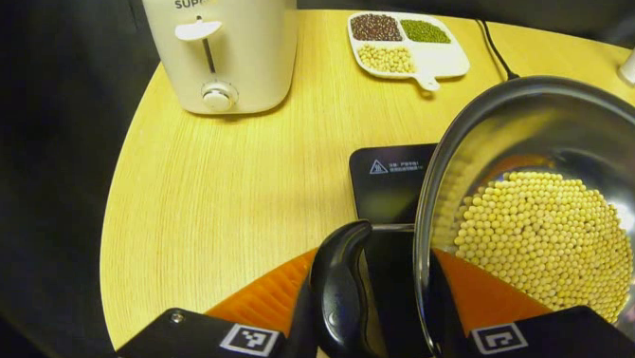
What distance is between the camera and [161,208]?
252 millimetres

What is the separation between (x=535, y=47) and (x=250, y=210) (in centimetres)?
54.9

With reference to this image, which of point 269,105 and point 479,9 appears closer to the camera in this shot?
point 269,105

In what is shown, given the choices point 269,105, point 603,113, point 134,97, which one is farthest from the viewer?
point 134,97

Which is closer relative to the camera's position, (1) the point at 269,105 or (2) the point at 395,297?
(2) the point at 395,297

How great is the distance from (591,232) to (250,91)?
13.00 inches

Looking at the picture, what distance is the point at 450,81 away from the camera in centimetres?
33.8

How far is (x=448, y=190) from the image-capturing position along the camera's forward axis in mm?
163

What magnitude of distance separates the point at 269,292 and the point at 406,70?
1.038 ft

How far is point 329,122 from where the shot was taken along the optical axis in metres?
0.303

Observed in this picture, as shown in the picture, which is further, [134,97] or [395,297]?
[134,97]

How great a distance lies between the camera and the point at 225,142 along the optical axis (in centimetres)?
28.9

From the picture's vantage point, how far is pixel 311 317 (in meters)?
0.105

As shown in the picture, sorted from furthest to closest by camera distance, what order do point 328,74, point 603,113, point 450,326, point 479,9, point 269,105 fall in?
point 479,9 → point 328,74 → point 269,105 → point 603,113 → point 450,326

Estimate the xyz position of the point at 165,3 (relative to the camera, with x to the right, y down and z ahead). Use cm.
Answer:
(-13.0, -14.4, 18.0)

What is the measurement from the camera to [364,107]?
313 millimetres

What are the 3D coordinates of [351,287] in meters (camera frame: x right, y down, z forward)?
(0.012, 0.051, 0.117)

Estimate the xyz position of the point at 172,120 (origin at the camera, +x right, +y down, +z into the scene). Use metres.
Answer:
(-0.162, -0.063, 0.300)

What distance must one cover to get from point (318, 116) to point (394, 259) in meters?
0.186

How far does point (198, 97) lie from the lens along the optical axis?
273 mm

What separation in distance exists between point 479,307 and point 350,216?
17.1 cm

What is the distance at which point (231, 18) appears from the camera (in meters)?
0.197

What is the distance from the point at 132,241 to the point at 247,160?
0.474 feet
